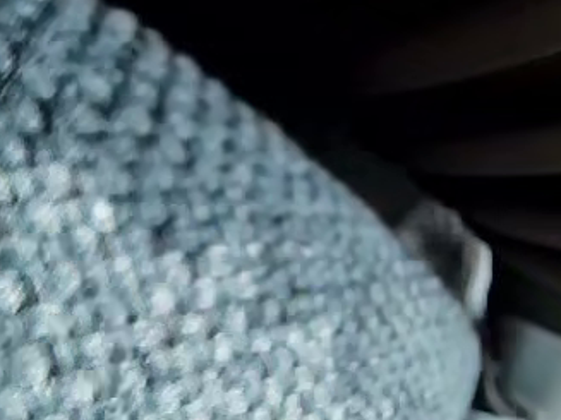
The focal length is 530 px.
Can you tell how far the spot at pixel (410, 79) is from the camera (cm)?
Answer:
7.4 cm, roughly.
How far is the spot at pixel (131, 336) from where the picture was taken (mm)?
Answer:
I'd estimate 47 mm.
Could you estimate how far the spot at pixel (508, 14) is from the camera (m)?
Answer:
Maybe 0.067 m.
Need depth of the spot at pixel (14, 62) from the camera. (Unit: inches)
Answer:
Looks like 1.8 in.
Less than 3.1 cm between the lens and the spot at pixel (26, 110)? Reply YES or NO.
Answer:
NO
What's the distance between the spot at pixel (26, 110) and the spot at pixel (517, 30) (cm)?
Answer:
Just about 5.3 cm.
